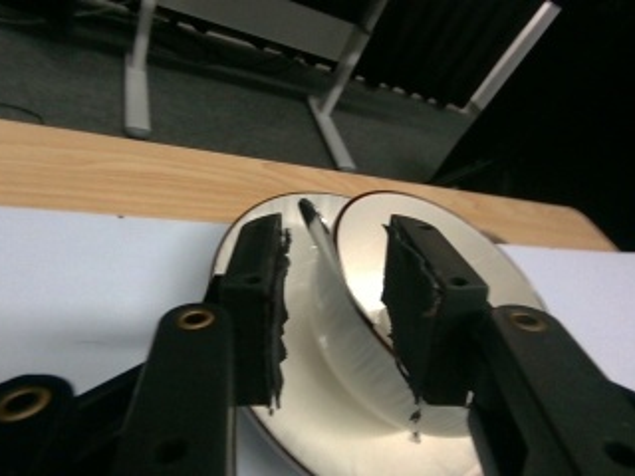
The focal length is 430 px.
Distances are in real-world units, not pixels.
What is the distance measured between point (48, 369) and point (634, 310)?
48.2 cm

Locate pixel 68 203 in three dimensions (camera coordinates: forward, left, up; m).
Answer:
(0.243, 0.145, 0.020)

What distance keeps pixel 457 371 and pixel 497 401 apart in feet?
0.04

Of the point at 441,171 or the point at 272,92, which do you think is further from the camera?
the point at 272,92

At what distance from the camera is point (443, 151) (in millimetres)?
2186

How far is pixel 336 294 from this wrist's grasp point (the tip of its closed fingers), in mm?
50

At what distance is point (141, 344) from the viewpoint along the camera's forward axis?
0.18 m

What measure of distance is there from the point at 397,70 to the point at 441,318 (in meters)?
2.46

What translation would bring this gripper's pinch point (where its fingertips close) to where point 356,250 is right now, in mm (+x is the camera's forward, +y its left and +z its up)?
(90, -14, 2)

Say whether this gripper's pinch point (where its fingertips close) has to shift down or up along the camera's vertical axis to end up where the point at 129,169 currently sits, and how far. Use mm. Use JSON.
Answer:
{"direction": "up", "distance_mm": 54}

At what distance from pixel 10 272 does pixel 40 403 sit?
15.6 cm

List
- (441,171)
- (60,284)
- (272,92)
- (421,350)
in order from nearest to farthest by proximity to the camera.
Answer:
1. (421,350)
2. (60,284)
3. (441,171)
4. (272,92)

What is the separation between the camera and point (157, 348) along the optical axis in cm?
6.4

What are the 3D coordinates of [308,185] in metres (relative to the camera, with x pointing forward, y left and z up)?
(0.364, 0.008, 0.044)

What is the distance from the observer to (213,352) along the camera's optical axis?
6.3 centimetres

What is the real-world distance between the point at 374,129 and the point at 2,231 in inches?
76.28

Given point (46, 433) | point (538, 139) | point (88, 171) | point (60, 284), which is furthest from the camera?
point (538, 139)

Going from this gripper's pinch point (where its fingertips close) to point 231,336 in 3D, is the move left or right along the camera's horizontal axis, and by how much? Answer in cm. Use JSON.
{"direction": "left", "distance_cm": 1.7}

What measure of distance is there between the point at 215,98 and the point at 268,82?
363 mm

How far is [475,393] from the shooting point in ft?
0.26

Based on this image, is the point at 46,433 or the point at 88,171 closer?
the point at 46,433

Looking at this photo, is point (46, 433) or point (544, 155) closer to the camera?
point (46, 433)

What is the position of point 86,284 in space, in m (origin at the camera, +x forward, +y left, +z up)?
(0.191, 0.105, -0.021)

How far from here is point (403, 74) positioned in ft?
7.74

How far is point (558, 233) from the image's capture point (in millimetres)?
523

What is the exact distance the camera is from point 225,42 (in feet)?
6.45

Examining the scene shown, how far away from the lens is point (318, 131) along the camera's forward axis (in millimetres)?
1762
